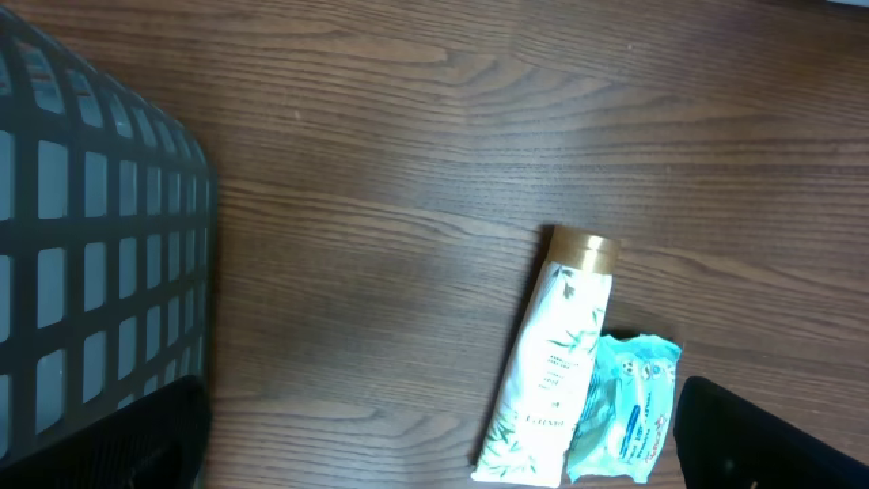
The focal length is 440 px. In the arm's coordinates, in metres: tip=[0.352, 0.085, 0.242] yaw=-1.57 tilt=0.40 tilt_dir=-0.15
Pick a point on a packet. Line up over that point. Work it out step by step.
Packet: at (617, 446)
Spot straight below the gripper: (414, 271)
Error right in the image ≈ 0.152 m
Error up in the image ≈ -0.130 m
Image right, in the arm's axes = (cos(yaw), sin(yaw)) = (cos(-1.57), sin(-1.57)) = (0.001, -1.000)
Image up, in the arm's axes = (-sin(yaw), cos(yaw)) = (1.000, 0.001)
Move = error right × image right + error up × image up = 0.152 × (0.001, -1.000) + (-0.130) × (1.000, 0.001) = (-0.130, -0.152) m
Goal = tip + move = (0.352, 0.085) + (-0.130, -0.152) = (0.222, -0.067) m
Distance to move = √((-0.130)² + (-0.152)²) = 0.200 m
Lined up before moving (within 0.02 m)? 0.200 ≥ 0.02, so no
